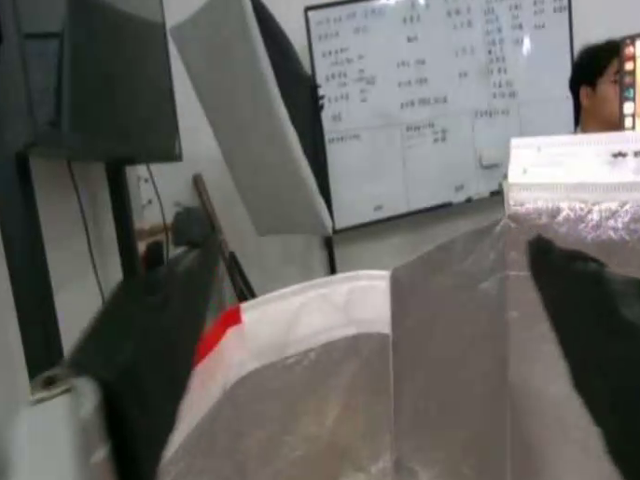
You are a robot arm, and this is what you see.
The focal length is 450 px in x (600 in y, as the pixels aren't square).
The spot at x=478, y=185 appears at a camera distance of 2.70 meters.
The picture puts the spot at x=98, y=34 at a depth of 0.93 meters.
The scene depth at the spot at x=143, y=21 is 1.21 meters.
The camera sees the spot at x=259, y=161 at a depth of 1.66 meters.
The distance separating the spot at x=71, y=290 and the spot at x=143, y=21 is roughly 0.56 meters.
